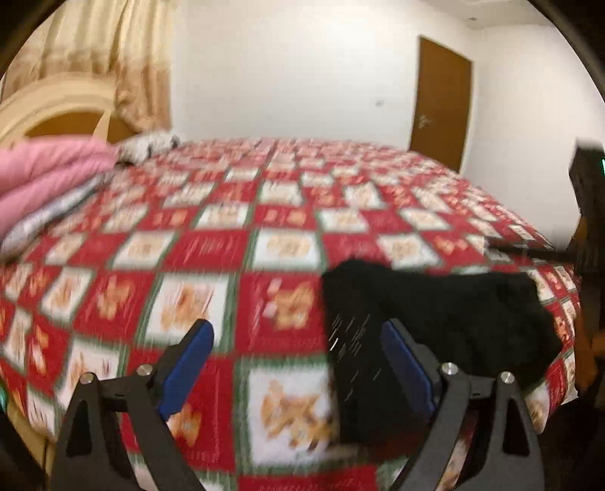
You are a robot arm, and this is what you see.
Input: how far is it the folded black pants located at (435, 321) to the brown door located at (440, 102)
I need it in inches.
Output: roughly 117.7 inches
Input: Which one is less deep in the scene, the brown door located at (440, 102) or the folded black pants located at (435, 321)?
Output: the folded black pants
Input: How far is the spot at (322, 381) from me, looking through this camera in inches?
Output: roughly 6.2 inches
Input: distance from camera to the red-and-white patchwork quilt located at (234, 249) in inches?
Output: roughly 11.0 inches
